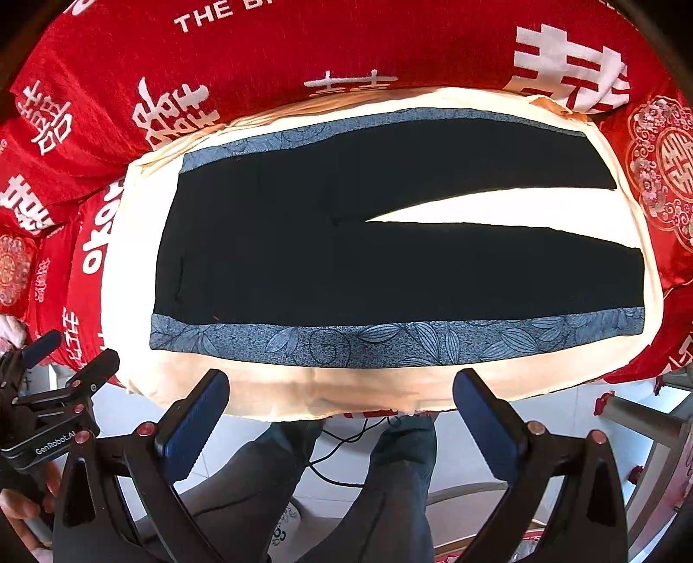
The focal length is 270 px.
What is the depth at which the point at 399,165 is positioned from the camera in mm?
324

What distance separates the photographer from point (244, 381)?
0.328 metres

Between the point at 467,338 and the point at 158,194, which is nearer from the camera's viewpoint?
the point at 467,338

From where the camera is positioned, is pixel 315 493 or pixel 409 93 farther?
pixel 315 493

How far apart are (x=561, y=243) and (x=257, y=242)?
431 mm

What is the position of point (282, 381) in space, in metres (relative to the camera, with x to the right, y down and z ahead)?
(-0.073, 0.113, 0.321)

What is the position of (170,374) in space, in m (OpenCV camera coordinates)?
(-0.276, 0.133, 0.356)

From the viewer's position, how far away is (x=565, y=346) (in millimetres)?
269

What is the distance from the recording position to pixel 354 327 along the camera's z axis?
311 millimetres

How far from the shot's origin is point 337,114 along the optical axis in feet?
1.199

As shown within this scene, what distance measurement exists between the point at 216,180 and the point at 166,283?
19.3 centimetres

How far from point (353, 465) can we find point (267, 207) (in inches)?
36.05

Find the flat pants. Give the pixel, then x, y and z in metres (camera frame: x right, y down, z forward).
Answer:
[390, 264], at (0.061, -0.034, 0.312)

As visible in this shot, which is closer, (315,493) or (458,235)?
(458,235)

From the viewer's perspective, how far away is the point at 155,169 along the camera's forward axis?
438mm

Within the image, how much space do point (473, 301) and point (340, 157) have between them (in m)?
0.263

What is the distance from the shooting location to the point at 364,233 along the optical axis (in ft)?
1.058

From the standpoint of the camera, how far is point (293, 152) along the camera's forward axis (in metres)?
0.366
